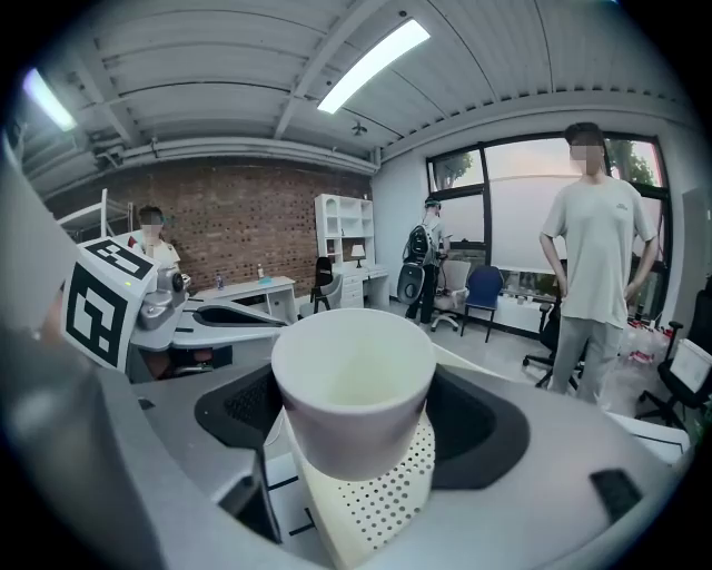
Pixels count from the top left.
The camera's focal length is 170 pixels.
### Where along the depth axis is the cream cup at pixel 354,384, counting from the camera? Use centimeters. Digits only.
6.9

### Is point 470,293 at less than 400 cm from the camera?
Yes.

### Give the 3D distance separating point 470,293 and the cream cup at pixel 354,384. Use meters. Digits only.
2.373

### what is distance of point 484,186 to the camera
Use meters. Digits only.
1.793

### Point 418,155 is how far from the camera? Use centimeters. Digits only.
225.7

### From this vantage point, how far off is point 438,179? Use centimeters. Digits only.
236.6

